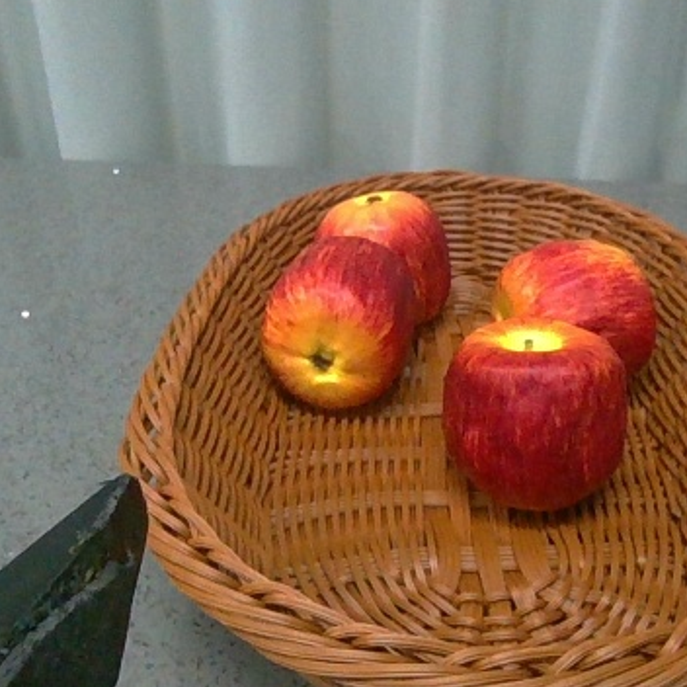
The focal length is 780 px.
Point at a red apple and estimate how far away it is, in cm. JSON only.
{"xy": [397, 219], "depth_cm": 37.5}
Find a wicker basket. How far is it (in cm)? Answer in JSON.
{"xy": [475, 629], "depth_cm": 24.4}
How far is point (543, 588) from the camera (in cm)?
25.9
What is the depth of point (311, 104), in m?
0.68
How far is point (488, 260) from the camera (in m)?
0.46
